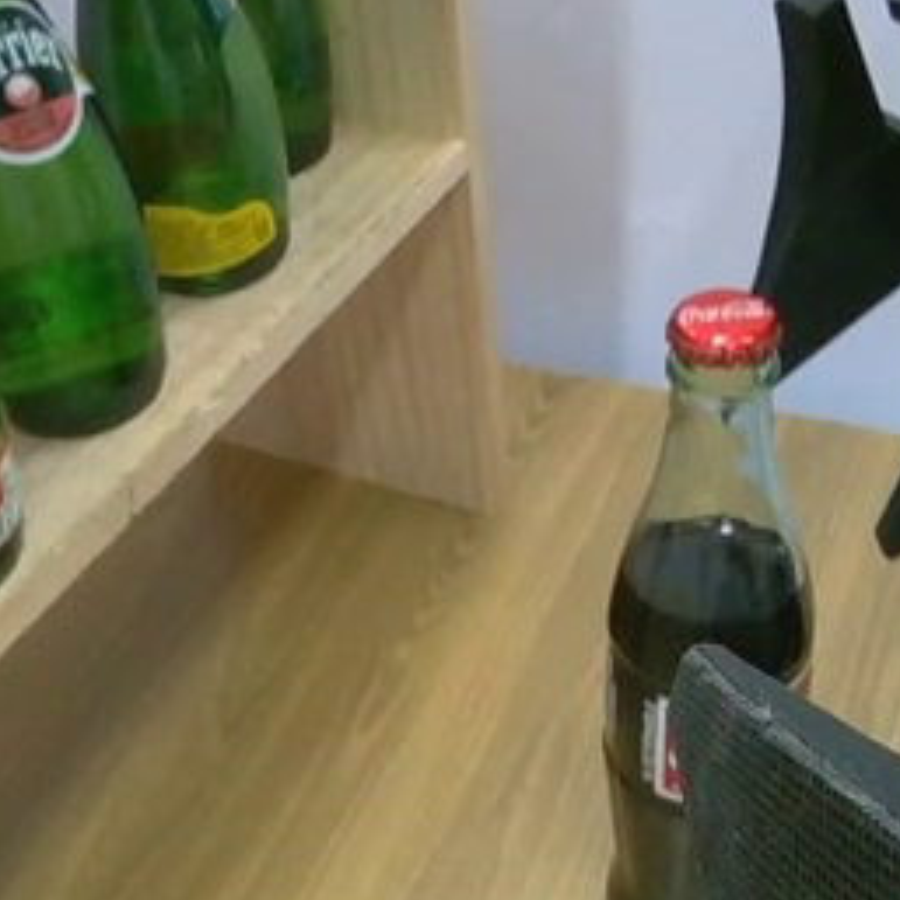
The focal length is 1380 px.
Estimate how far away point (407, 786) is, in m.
0.597
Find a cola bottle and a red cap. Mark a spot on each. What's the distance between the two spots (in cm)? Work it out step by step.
Cola bottle: at (716, 569), depth ≈ 37.9 cm
Red cap: at (723, 330), depth ≈ 33.6 cm
Offset in the image plane ≈ 6.1 cm
Depth offset = 37.9 − 33.6 = 4.3 cm
Distance = √(offset in the image plane² + depth offset²) = √(6.1² + 4.3²) = 7.5 cm
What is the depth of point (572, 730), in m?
0.608
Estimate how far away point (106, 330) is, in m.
0.438
